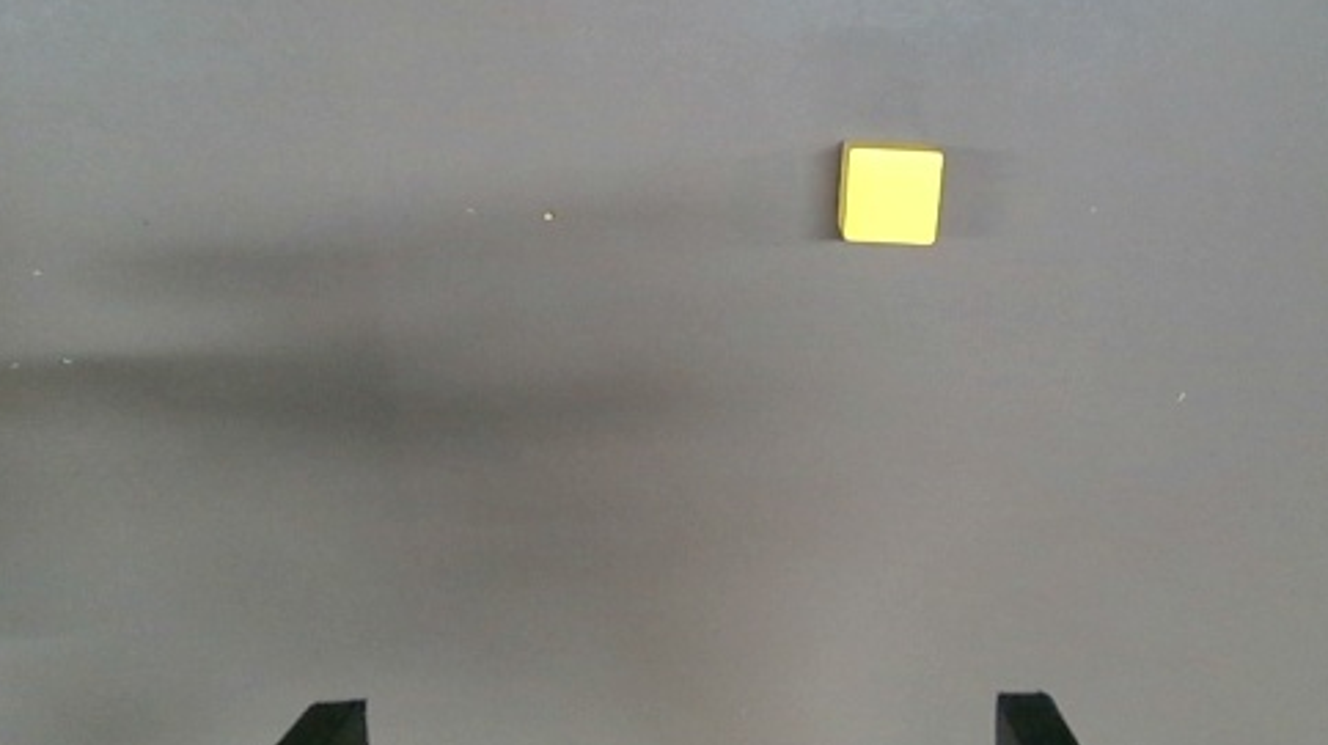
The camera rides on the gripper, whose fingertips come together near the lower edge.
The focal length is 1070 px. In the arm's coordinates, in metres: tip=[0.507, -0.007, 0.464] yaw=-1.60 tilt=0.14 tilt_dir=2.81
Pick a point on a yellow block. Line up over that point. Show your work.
Yellow block: pixel (892, 196)
Where the gripper would land: (761, 229)
Offset right in the picture ≈ 0.071 m
Offset up in the picture ≈ 0.024 m
Picture right, in the arm's axes = (cos(yaw), sin(yaw)) = (cos(-1.60), sin(-1.60)) = (-0.029, -1.000)
Picture up, in the arm's axes = (-sin(yaw), cos(yaw)) = (1.000, -0.029)
Move = offset right · picture right + offset up · picture up = 0.071 · (-0.029, -1.000) + 0.024 · (1.000, -0.029) = (0.022, -0.072) m
Goal = tip + move = (0.507, -0.007) + (0.022, -0.072) = (0.529, -0.079) m
Distance to move = √(0.022² + (-0.072)²) = 0.075 m
Lined up already (within 0.02 m)? 0.075 ≥ 0.02, so no
